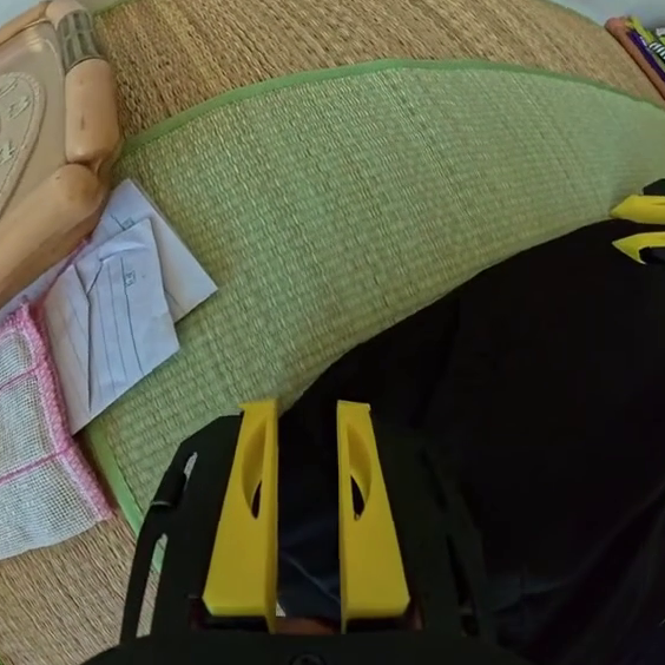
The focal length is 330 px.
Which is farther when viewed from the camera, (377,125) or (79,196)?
(377,125)

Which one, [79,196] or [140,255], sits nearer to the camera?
[79,196]

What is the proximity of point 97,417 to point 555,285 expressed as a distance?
15.62 inches

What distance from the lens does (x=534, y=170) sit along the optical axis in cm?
30.1

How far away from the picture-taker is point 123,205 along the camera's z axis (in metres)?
0.23

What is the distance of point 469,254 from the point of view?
0.880 ft

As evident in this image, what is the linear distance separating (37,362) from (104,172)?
5.55 inches

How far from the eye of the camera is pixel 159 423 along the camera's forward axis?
8.17 inches

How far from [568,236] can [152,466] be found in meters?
0.43

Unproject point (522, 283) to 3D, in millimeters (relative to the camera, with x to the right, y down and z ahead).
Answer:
(164, -50, 267)

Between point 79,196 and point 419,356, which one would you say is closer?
point 79,196

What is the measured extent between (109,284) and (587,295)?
16.19 inches

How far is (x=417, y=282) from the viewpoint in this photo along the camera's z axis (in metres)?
0.26

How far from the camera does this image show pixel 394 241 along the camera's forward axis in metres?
0.26

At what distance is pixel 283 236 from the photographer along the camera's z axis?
0.24 m

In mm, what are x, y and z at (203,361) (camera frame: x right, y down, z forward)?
(-90, 17, 220)

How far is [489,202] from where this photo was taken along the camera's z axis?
28.1cm

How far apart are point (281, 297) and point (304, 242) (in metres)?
0.05

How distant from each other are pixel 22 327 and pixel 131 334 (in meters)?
0.09

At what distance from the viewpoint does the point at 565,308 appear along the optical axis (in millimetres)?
267

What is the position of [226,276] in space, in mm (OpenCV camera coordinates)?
(-74, -42, 233)
